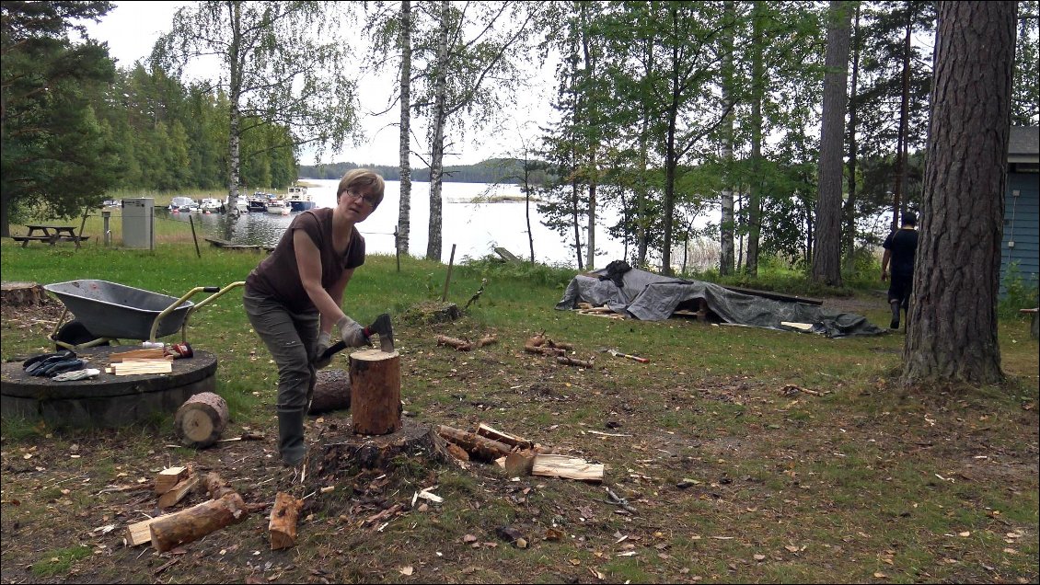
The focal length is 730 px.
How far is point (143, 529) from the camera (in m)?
3.225
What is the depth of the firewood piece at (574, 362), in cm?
746.7
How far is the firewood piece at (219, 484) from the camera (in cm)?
373.2
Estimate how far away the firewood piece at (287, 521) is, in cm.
308.0
